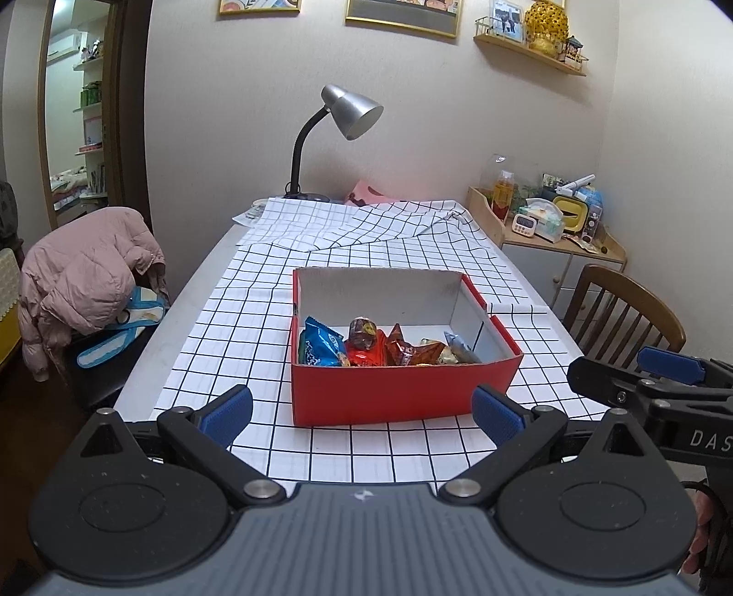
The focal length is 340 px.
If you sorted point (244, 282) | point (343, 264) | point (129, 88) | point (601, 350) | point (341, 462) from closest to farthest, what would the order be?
point (341, 462)
point (244, 282)
point (343, 264)
point (601, 350)
point (129, 88)

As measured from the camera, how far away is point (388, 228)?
97.0 cm

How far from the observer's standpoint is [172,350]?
0.472 m

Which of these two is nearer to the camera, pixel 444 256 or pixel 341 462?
pixel 341 462

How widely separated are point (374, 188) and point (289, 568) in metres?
1.253

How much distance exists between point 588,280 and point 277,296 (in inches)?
38.61

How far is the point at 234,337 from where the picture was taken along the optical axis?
51.9 centimetres

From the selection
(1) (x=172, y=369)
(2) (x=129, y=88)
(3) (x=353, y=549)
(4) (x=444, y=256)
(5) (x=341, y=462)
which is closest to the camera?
(3) (x=353, y=549)

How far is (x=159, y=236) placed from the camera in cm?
123.3

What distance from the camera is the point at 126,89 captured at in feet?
5.741

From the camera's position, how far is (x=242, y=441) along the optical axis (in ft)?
1.200

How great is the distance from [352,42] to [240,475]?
123.9 cm

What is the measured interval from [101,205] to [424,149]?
110.61 inches

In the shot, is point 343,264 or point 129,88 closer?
point 343,264

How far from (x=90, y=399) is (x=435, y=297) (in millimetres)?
894

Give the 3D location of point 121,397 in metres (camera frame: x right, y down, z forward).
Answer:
(-0.337, 0.129, 0.379)

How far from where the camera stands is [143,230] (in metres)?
0.984

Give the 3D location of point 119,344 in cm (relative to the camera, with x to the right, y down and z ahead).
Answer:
(-72.9, 12.0, 83.5)

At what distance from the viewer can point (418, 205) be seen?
3.501ft

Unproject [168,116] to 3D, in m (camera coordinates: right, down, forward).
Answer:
(-0.717, -0.696, 0.976)

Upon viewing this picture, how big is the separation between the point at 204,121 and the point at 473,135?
973 mm

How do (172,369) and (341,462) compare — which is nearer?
(341,462)

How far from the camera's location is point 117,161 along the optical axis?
2.016 meters
